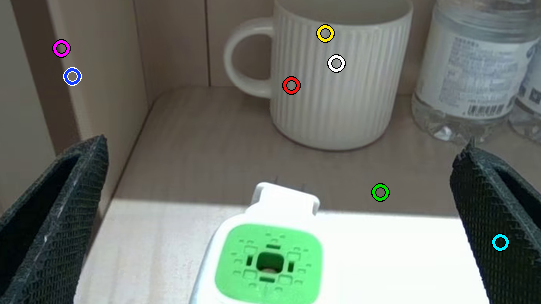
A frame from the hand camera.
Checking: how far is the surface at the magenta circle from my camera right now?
260 mm

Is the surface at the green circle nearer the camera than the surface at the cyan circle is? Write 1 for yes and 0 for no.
0

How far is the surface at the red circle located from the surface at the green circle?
95 mm

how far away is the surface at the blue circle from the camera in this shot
266 mm

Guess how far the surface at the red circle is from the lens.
352 mm

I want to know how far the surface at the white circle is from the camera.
328 mm

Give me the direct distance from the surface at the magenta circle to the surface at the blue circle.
16 mm

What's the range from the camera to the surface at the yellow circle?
318 mm

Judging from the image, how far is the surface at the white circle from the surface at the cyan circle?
236 mm

